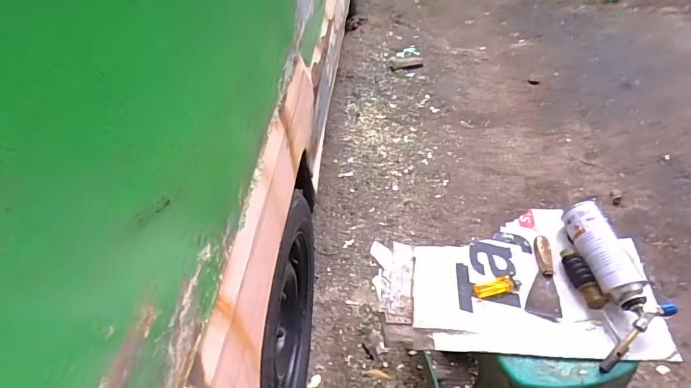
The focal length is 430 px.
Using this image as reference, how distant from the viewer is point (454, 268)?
2.500 feet

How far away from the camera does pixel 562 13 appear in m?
2.125

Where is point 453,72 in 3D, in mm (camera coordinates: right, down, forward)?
(472, -534, 1900)

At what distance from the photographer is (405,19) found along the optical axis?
2.267 meters

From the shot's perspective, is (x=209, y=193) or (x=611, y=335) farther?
(x=209, y=193)

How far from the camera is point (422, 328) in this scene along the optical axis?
0.699m

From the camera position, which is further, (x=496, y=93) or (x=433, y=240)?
(x=496, y=93)

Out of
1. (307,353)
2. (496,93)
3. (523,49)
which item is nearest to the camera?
(307,353)

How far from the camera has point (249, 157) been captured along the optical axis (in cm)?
88.6

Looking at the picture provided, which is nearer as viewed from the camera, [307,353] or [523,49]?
[307,353]

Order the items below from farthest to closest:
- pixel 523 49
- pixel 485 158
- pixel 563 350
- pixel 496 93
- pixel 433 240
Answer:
pixel 523 49 → pixel 496 93 → pixel 485 158 → pixel 433 240 → pixel 563 350

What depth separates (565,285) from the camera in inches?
29.09

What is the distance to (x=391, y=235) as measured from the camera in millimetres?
1382

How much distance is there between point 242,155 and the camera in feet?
2.896

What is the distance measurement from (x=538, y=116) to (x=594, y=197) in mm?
414

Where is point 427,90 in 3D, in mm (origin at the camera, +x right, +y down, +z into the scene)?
(347, -437, 1833)

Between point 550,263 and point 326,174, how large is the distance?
921 mm

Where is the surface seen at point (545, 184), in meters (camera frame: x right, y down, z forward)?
(0.677, -0.031, 1.463)

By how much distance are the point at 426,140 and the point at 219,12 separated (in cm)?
106.7

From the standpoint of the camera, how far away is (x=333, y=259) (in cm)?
132.9

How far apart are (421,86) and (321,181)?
0.676 metres

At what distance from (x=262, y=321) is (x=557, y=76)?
1727 millimetres

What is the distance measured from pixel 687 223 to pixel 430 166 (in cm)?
79.8
